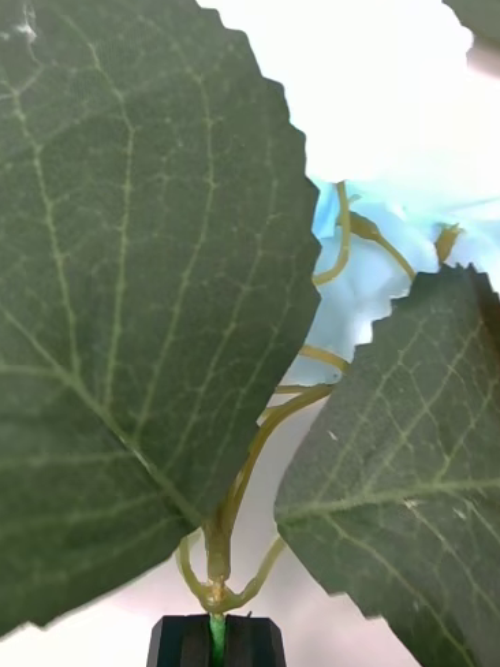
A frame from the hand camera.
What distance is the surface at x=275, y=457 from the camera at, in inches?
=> It's roughly 5.9 in from the lens.
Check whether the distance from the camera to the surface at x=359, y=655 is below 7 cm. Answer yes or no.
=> no
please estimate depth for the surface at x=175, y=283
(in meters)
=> The camera is 0.075 m from the surface at x=175, y=283.
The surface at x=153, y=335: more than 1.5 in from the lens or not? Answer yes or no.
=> yes
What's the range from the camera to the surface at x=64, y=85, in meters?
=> Its depth is about 0.071 m.
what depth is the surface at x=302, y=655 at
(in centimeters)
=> It's about 13.5 cm away.
